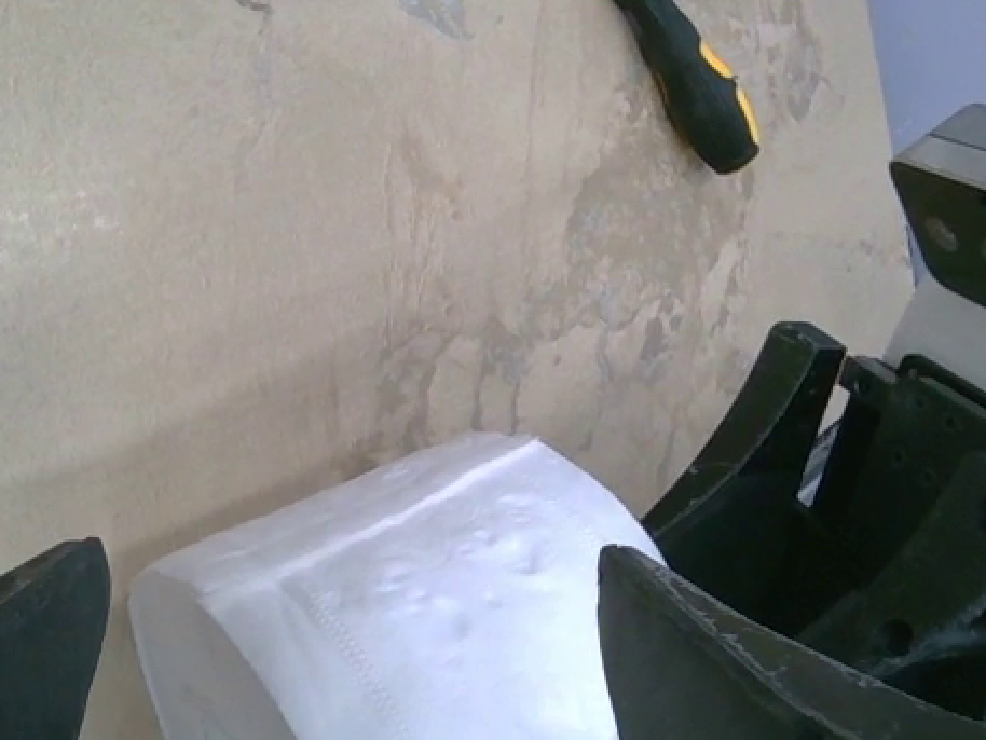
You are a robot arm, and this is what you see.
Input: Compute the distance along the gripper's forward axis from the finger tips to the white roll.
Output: Approx. 0.013 m.
